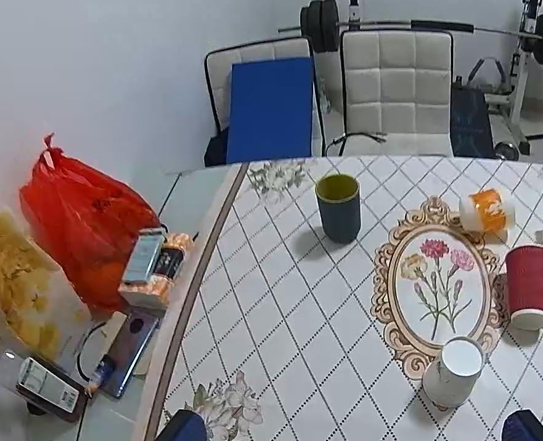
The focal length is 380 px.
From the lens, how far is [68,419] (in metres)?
0.524

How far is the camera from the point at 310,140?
51.07 inches

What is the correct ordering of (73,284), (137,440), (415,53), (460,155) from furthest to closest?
1. (460,155)
2. (415,53)
3. (73,284)
4. (137,440)

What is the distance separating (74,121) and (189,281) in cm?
48.4

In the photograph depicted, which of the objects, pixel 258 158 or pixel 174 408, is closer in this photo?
pixel 174 408

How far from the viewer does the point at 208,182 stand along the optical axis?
2.989 ft

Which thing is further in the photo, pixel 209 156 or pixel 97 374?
pixel 209 156

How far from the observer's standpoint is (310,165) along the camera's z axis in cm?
86.0

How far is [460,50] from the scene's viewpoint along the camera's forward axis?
2.074 metres

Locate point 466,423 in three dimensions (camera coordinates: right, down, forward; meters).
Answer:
(0.251, 0.262, 0.394)

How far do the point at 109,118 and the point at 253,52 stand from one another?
2.187ft

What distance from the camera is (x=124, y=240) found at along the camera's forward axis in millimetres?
707

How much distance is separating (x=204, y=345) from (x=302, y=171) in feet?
1.457

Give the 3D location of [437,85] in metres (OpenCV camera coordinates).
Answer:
(0.584, -0.539, 1.269)

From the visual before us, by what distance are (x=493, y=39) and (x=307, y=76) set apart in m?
1.559

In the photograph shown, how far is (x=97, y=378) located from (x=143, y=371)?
0.300ft

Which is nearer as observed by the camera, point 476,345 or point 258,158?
point 476,345

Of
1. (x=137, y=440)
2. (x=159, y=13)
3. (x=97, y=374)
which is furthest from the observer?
(x=159, y=13)

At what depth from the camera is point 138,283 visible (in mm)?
643

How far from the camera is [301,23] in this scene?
1904mm

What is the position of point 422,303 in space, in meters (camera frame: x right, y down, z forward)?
(0.234, 0.126, 0.543)

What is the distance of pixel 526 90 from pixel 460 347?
2567 mm

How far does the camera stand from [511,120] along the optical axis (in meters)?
2.045
